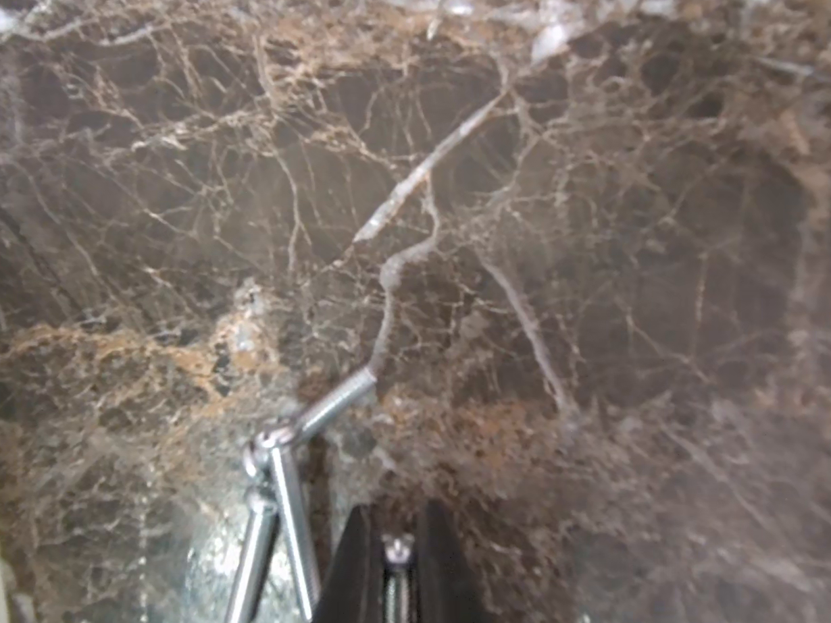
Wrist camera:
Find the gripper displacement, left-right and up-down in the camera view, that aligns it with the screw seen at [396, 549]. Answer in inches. right by 0.0, then down by 0.1
